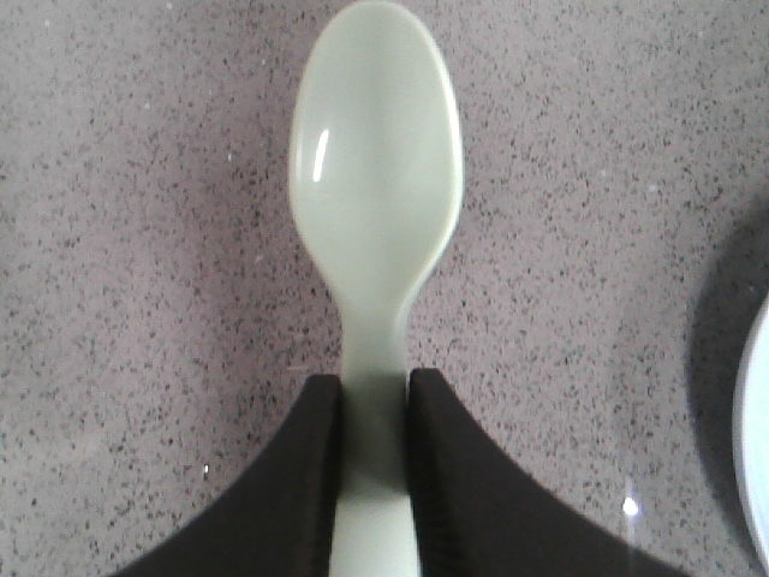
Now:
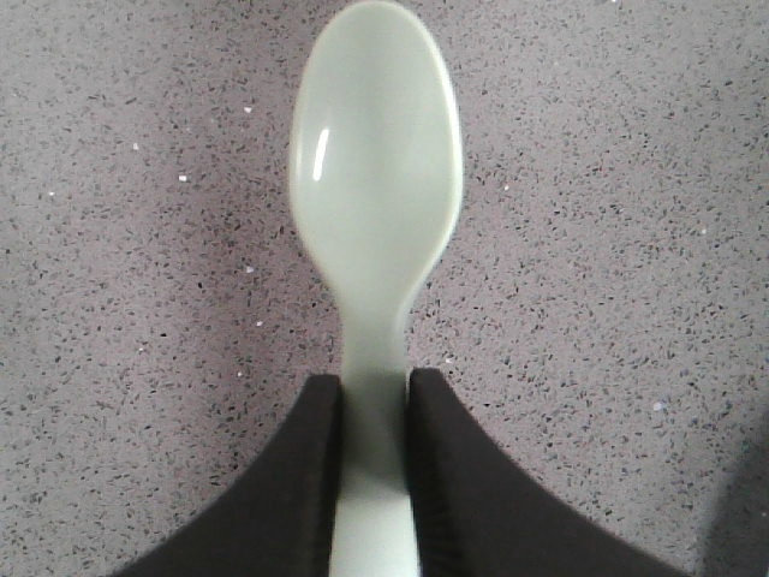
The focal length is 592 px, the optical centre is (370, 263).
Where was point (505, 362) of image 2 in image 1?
[511, 143]
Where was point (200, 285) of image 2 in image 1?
[225, 62]
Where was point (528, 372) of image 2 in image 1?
[532, 152]
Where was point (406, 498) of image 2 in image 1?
moved
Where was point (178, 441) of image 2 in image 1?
[203, 199]
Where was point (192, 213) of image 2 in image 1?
out of view
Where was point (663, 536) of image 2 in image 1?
[655, 301]
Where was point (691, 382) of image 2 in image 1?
[686, 168]
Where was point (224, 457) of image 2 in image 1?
[246, 215]
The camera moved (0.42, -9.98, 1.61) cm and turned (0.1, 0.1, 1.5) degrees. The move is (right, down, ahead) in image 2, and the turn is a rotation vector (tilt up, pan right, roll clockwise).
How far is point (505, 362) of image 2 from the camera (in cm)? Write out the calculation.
Same point in image 1: (511, 143)
Lens distortion: small
With the camera's turn undone = (511, 143) rotated by (-0.1, -0.1, -1.5) degrees = (507, 140)
Shift in y = 140 − 362 = -222 px
Pixels from centre = 140 − 263 = -123 px
Depth = (focal length × move down − pixels from centre × move ahead) ÷ shift = (592 × (-9.98) − (-123) × 1.61) ÷ (-222) = (-5908.16 − (-198.03)) ÷ (-222) = -5710.13 ÷ (-222) = 25.7 cm
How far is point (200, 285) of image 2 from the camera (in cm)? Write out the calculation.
Same point in image 1: (225, 62)
Lens distortion: small
With the camera's turn undone = (225, 62) rotated by (-0.1, -0.1, -1.5) degrees = (219, 67)
Shift in y = 67 − 285 = -218 px
Pixels from centre = 67 − 263 = -196 px
Depth = (focal length × move down − pixels from centre × move ahead) ÷ shift = (592 × (-9.98) − (-196) × 1.61) ÷ (-218) = (-5908.16 − (-315.56)) ÷ (-218) = -5592.6 ÷ (-218) = 25.7 cm
